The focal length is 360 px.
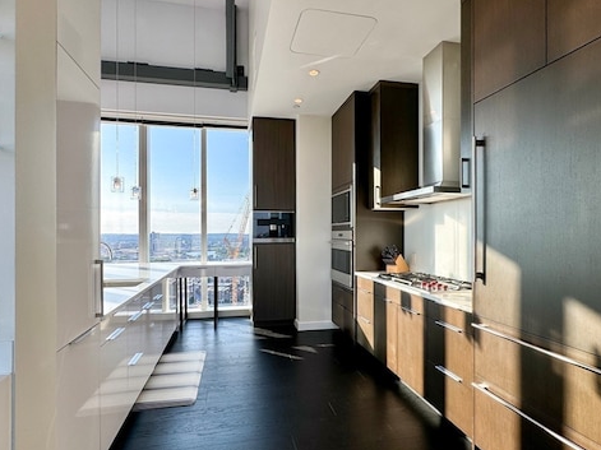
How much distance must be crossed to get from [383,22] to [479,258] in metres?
1.78

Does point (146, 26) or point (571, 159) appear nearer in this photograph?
point (571, 159)

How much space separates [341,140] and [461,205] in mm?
1834

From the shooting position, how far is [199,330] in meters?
4.77

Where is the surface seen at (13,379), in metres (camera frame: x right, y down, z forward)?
(-0.90, 0.49, 1.13)

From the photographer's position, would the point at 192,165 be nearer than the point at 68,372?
No

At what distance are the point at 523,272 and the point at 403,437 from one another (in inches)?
51.9

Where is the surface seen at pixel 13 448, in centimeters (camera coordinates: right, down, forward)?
(-91, 71, 114)

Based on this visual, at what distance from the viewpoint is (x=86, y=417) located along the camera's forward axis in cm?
164

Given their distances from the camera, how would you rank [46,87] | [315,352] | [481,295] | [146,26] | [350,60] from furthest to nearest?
[146,26]
[315,352]
[350,60]
[481,295]
[46,87]

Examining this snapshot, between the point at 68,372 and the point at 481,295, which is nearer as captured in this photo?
the point at 68,372

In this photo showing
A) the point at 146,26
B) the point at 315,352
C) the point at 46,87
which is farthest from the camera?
the point at 146,26

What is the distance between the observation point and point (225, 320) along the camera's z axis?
5313 millimetres

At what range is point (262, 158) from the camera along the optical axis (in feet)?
16.2

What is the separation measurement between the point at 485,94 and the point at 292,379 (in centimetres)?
260

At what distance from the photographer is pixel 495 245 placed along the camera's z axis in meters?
1.87

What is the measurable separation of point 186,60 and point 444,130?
12.5ft

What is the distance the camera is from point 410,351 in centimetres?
275

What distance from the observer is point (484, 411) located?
6.22 feet

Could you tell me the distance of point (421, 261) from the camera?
373cm

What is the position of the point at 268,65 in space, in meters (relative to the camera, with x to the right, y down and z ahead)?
(-0.29, -1.44, 3.33)

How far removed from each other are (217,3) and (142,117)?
187cm

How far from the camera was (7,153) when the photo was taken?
1128 mm
